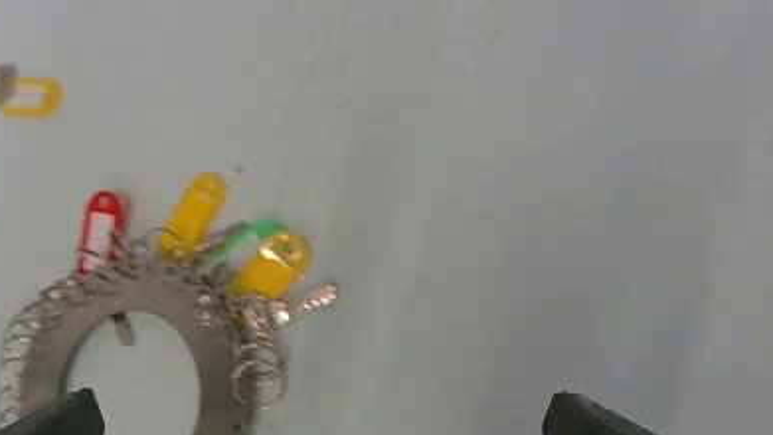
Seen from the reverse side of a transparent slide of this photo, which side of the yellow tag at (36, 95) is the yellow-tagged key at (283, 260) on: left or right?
left

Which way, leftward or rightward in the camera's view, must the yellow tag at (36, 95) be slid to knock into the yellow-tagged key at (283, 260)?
rightward

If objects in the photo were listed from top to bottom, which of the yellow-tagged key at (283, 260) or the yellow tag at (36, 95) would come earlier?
the yellow tag

